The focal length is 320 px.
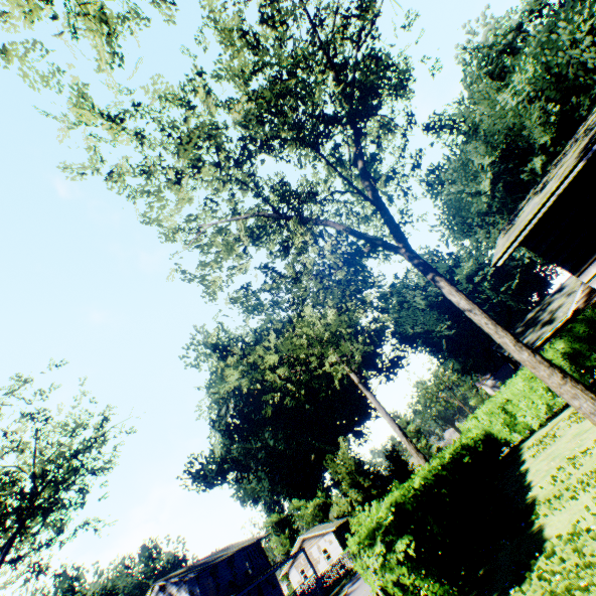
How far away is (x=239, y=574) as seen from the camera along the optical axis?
34.9 meters

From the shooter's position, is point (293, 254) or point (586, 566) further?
point (293, 254)

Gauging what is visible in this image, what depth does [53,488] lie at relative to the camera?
1266 inches

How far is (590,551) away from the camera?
511cm

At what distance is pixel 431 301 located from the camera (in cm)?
4843

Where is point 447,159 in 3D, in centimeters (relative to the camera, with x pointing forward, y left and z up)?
(3360, -1571, 1462)

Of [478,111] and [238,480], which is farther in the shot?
[238,480]

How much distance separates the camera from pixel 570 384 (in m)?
10.4

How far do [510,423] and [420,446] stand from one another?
199 feet

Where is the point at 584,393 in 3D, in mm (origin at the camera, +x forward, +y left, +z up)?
(10139, -8867, -2930)

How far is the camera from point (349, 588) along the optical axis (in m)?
23.6

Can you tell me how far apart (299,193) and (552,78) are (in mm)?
21342

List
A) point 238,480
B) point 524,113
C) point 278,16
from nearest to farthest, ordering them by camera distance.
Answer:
1. point 278,16
2. point 524,113
3. point 238,480

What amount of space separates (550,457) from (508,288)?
4085 cm

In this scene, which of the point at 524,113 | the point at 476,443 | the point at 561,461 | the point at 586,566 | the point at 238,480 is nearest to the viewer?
the point at 586,566

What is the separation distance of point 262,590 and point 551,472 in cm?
3772

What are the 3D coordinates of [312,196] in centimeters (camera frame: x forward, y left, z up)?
(1746, -78, 556)

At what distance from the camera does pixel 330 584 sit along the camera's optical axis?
38276mm

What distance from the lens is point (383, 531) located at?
6.57 metres

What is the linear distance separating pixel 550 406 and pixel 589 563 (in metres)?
18.6

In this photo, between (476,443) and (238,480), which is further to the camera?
(238,480)

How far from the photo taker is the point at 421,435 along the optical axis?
74.6 m

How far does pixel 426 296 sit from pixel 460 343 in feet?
31.7
